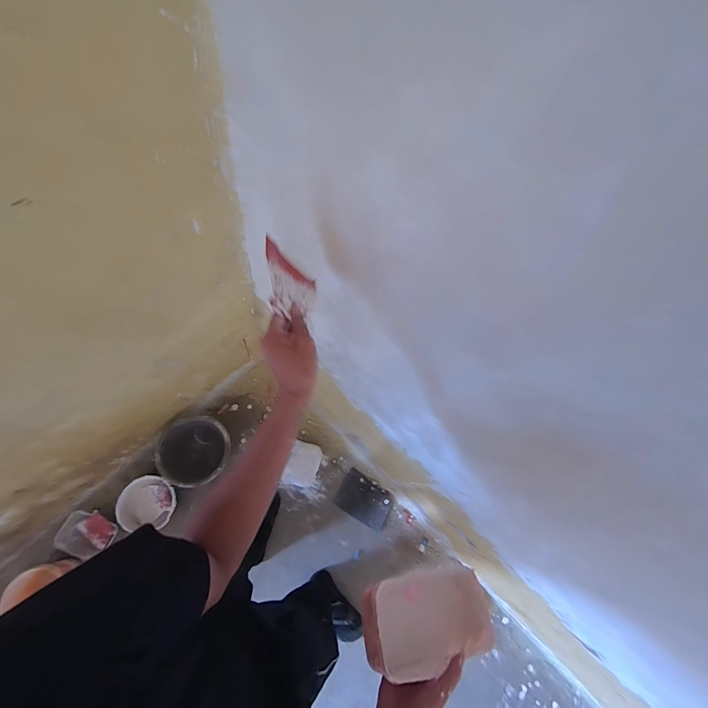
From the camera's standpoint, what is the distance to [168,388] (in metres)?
1.038

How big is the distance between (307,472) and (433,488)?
2.055ft

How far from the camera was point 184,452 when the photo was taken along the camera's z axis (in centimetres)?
121.8

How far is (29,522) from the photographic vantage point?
0.993 metres

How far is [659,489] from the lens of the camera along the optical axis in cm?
70.0

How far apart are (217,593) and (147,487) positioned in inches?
41.23

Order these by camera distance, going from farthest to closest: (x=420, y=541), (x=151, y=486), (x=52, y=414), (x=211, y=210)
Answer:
(x=420, y=541) > (x=151, y=486) > (x=52, y=414) > (x=211, y=210)

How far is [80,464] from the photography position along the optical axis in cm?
99.6

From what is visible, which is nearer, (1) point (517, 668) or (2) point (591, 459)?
(2) point (591, 459)

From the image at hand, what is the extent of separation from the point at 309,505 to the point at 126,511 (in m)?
0.658

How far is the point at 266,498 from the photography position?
1.427ft

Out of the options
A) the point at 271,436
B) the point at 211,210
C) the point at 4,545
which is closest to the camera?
the point at 271,436

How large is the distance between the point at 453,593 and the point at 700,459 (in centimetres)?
54.0

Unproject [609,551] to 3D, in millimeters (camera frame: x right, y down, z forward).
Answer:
(586, 452, 781)

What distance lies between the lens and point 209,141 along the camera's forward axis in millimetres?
518

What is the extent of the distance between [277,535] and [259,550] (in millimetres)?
79

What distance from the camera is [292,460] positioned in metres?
1.409

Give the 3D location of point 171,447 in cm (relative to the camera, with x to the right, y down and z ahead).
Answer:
(-64.8, 33.1, 120.9)

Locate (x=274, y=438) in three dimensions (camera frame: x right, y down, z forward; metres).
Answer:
(-0.103, 0.109, 0.441)

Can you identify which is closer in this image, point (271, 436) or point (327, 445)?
point (271, 436)

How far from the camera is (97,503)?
118.2 centimetres

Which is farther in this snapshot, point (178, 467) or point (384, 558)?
point (384, 558)

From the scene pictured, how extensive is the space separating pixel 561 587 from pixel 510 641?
703mm
